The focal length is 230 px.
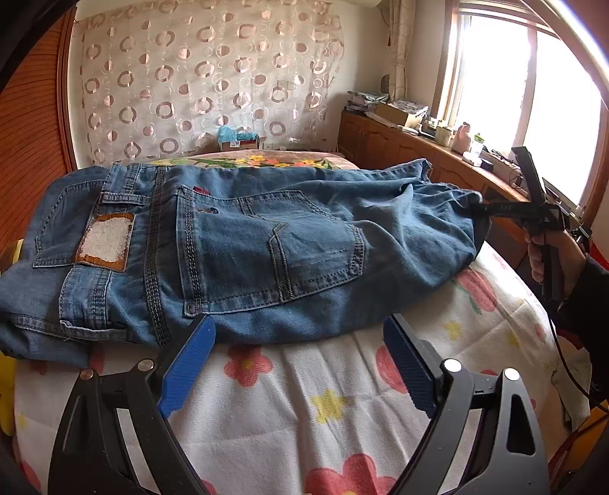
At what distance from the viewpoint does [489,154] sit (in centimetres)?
102.6

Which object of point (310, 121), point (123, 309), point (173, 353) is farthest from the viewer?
point (310, 121)

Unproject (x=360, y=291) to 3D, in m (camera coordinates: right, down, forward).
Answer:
(0.050, 0.028, 0.187)

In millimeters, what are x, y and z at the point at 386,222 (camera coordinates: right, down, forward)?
(90, -35, 229)

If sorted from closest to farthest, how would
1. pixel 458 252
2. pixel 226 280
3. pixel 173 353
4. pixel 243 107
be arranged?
pixel 173 353
pixel 226 280
pixel 458 252
pixel 243 107

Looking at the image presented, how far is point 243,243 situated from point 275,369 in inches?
3.69

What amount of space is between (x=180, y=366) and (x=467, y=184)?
1423 millimetres

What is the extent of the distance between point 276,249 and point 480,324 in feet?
0.739

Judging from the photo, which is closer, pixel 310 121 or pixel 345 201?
pixel 345 201

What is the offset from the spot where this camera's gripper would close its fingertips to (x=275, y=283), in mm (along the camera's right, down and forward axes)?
(-17, -15, 41)

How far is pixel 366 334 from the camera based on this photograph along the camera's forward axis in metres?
0.177

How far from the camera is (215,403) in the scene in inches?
4.78

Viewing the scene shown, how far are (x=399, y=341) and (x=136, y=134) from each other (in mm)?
2027

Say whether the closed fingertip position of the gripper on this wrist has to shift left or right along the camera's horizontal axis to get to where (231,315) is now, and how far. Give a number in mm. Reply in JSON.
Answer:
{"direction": "left", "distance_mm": 45}

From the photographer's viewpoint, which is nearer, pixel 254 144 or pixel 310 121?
pixel 254 144

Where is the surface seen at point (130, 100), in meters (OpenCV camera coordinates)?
(-1.250, -1.160, 1.110)

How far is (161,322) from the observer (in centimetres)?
13.4

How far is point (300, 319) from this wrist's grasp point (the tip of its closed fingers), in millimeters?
36

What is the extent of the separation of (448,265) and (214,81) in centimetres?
190.1

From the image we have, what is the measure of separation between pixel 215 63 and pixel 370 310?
6.311 feet

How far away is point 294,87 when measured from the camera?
1549 mm

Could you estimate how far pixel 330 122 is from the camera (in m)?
1.866

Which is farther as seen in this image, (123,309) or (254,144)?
(254,144)

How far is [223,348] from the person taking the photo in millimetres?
152

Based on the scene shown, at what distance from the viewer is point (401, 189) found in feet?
1.074

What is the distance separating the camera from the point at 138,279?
0.488 ft

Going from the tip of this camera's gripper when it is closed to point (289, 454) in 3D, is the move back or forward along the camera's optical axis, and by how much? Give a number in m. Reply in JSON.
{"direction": "back", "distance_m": 0.027}
